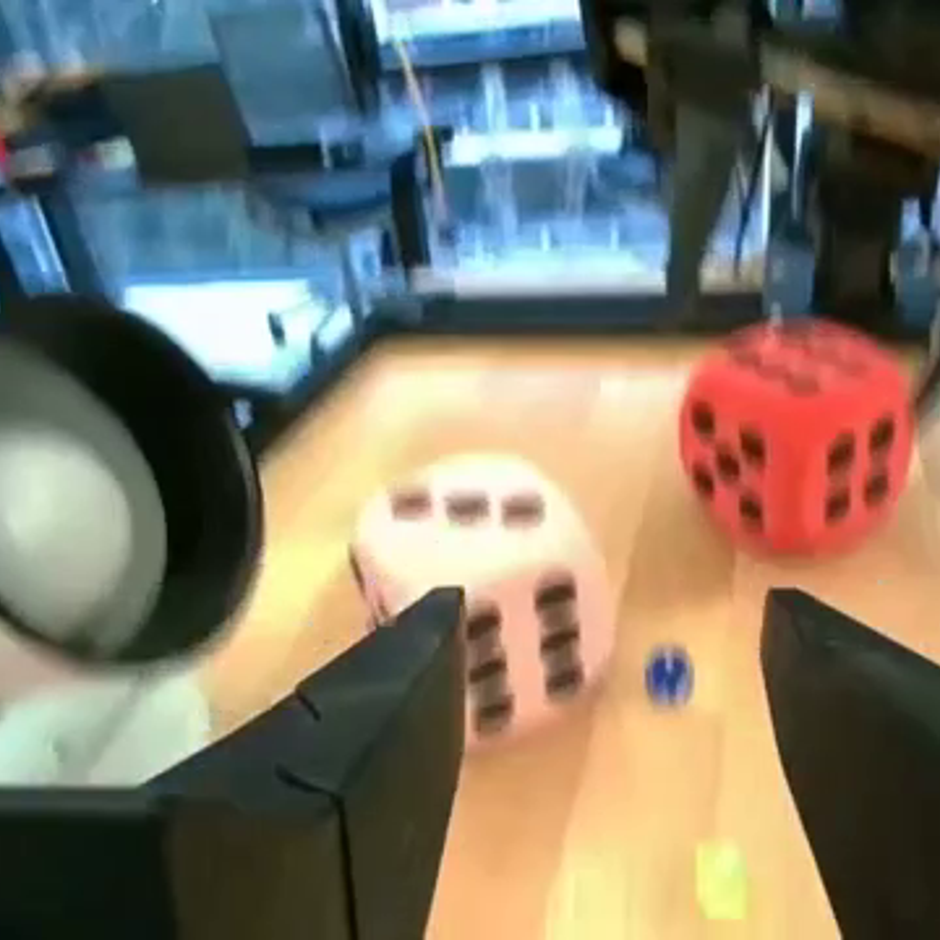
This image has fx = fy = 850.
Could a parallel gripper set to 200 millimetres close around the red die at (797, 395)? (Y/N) Y
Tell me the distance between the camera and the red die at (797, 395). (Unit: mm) 356 millimetres
